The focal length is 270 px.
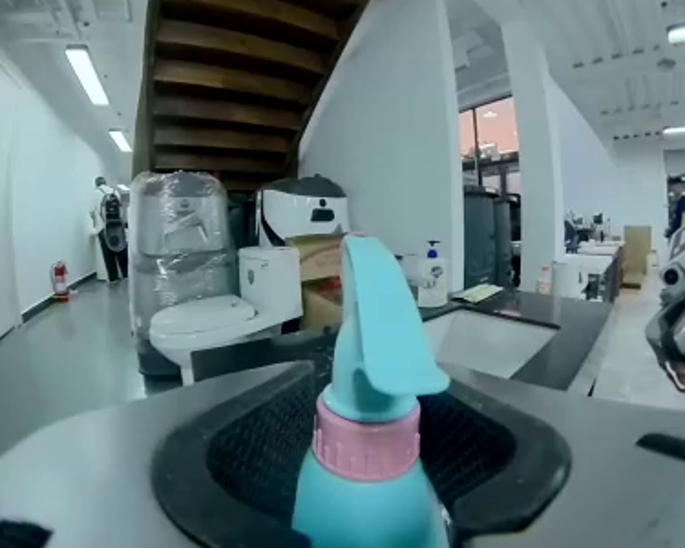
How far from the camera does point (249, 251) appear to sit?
52.49 inches

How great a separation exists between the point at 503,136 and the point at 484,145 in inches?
21.72

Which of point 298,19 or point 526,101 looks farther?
point 526,101

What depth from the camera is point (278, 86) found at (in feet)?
5.754

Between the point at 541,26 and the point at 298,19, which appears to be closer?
the point at 298,19

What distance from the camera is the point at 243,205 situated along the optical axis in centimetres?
203.4

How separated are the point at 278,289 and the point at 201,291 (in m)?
0.480

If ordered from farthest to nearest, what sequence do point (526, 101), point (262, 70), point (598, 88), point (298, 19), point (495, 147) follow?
point (495, 147) → point (598, 88) → point (262, 70) → point (526, 101) → point (298, 19)

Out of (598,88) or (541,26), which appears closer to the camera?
(541,26)

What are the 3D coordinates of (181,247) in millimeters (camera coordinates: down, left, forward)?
(-117, 824, 1311)

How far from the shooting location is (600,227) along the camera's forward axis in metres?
4.219

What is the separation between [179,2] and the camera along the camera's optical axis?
38.49 inches

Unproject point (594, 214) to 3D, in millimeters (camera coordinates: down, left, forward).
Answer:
(-1067, -5249, 4398)

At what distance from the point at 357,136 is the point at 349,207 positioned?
0.510 meters

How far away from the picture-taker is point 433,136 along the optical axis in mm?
1232

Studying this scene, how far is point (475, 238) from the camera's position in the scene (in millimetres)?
1584

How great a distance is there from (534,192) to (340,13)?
1800mm

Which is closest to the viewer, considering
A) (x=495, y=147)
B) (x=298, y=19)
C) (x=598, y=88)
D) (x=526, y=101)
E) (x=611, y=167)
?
(x=298, y=19)

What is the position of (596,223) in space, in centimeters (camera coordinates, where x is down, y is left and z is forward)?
(-84.4, -510.2, 425.8)

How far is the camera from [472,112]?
618.0cm

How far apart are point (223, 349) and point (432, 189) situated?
3.859ft

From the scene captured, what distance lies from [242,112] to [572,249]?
365.2 centimetres

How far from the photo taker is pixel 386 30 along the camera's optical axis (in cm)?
135.7
